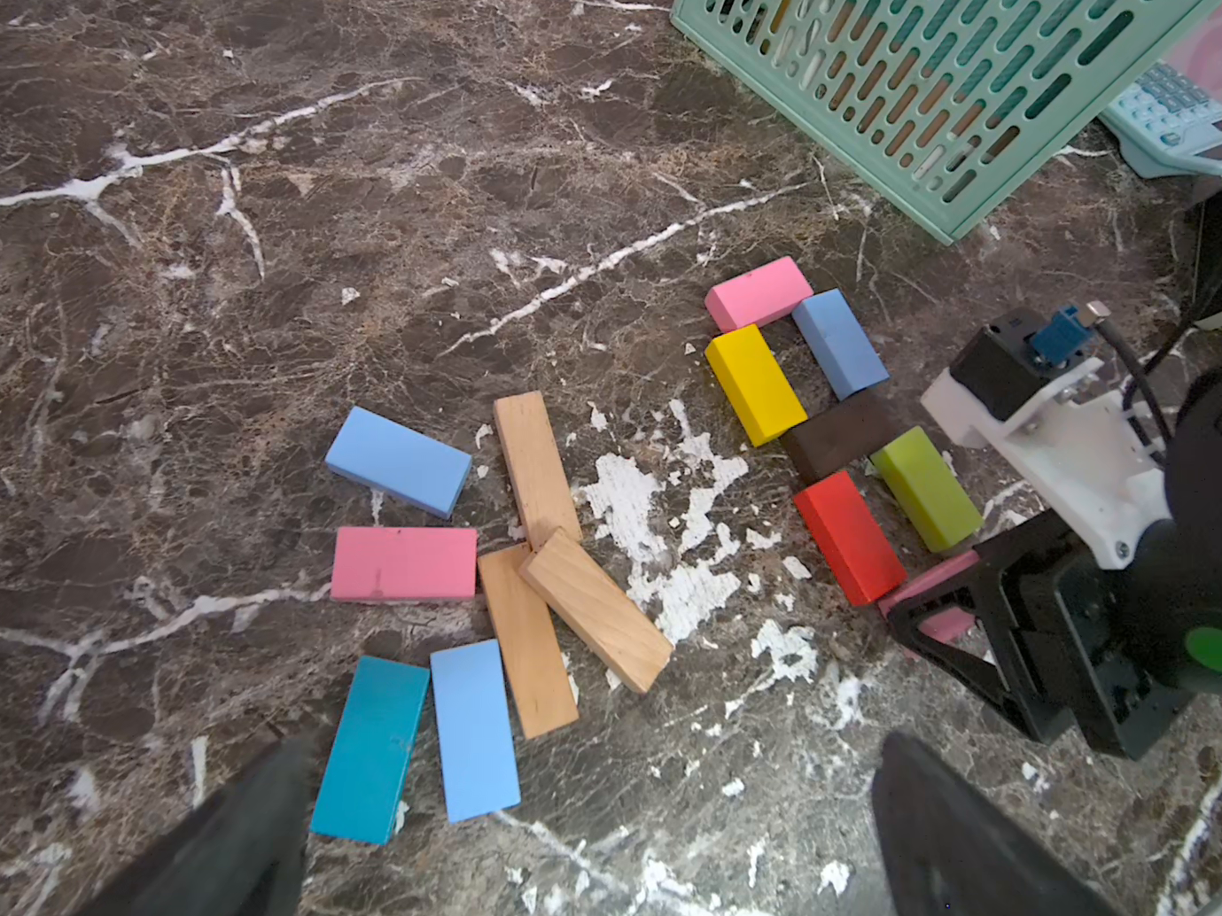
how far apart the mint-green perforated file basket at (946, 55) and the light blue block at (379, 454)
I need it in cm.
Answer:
38.4 cm.
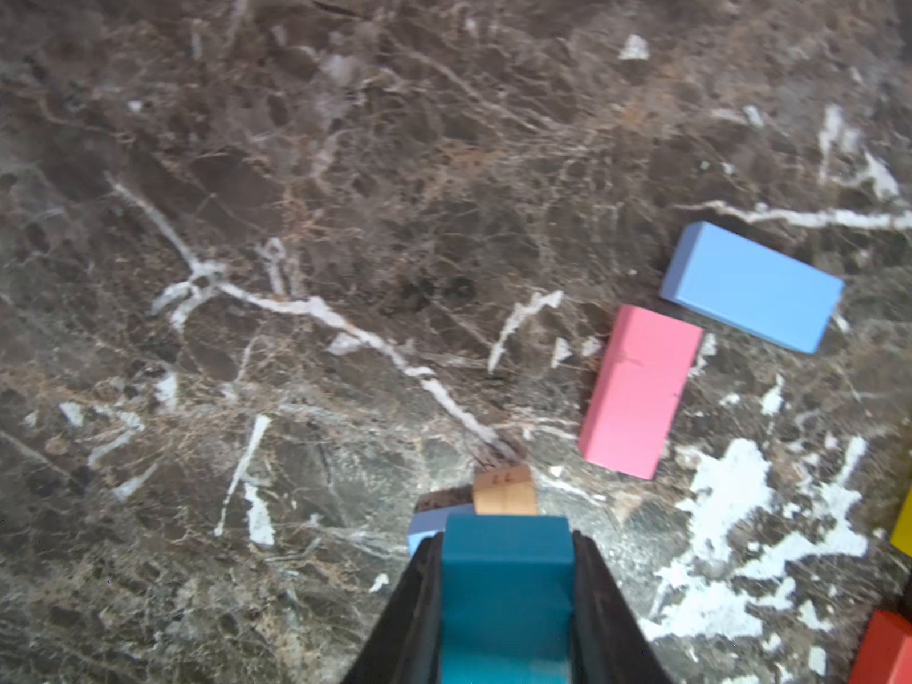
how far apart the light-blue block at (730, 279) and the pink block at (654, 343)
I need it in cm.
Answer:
3.6 cm.
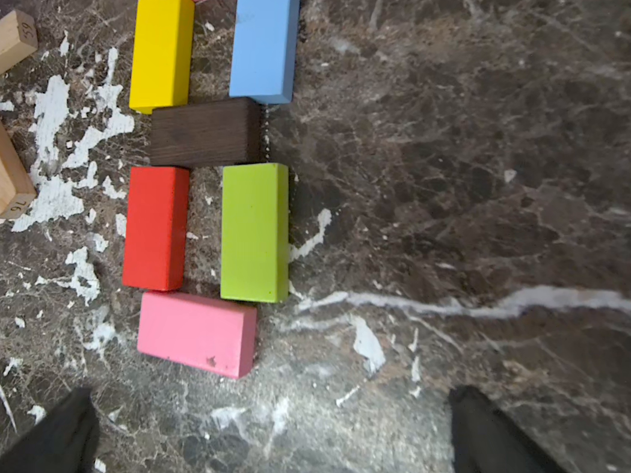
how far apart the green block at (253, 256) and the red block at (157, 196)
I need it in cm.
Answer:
6.3 cm.
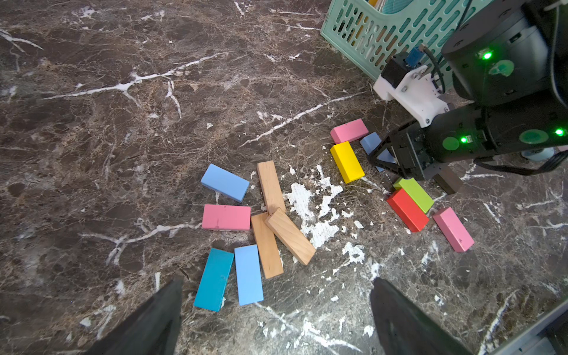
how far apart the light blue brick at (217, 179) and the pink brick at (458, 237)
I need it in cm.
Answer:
37.9 cm.
